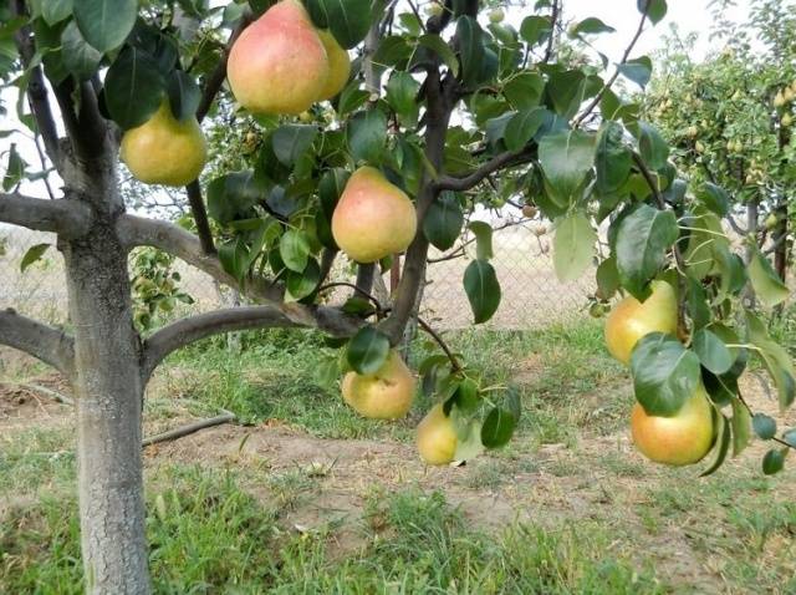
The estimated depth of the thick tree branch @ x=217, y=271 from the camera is fifty-five inches.
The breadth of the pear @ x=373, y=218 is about three inches.
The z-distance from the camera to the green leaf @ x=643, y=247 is forty-one inches.
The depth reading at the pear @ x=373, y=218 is forty-six inches.
